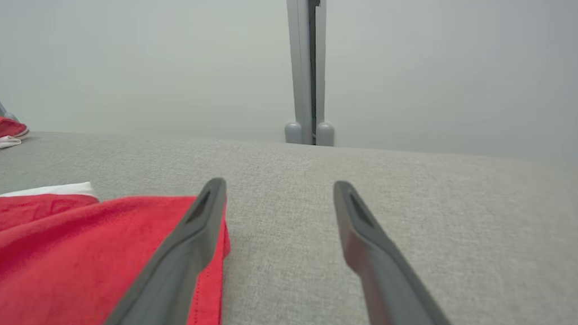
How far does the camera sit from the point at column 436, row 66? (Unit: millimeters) The point at column 436, row 66 appears at a camera distance of 474 mm.
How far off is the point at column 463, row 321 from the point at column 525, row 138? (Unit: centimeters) The 3D distance between the point at column 525, row 138 and the point at column 463, row 321 comes to 50.1 cm.
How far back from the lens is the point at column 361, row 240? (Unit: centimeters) The camera sees the point at column 361, row 240 at a depth of 7.9 cm.
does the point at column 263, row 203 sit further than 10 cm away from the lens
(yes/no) Yes
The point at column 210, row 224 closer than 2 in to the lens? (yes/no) No
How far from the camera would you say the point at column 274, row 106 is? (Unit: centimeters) The point at column 274, row 106 lies at roughly 59.4 cm from the camera.
